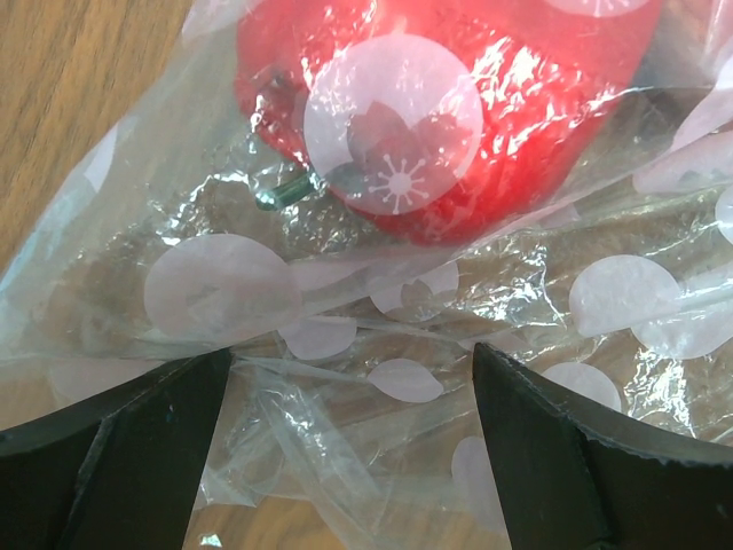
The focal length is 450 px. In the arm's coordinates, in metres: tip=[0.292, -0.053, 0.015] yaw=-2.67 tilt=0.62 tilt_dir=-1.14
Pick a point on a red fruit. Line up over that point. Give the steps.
Red fruit: at (443, 115)
Where the gripper would land: (349, 352)
Offset right in the picture ≈ 0.019 m
Offset up in the picture ≈ 0.069 m
Picture right, in the arm's axes = (cos(yaw), sin(yaw)) = (cos(-2.67), sin(-2.67)) = (-0.891, -0.454)
Picture up, in the arm's axes = (-sin(yaw), cos(yaw)) = (0.454, -0.891)
Move = offset right × picture right + offset up × picture up = 0.019 × (-0.891, -0.454) + 0.069 × (0.454, -0.891) = (0.014, -0.070) m
Target = tip + move = (0.292, -0.053) + (0.014, -0.070) = (0.306, -0.123) m
Length of the move = √(0.014² + (-0.070)²) = 0.071 m
Lined up already (within 0.02 m)? 0.071 ≥ 0.02, so no
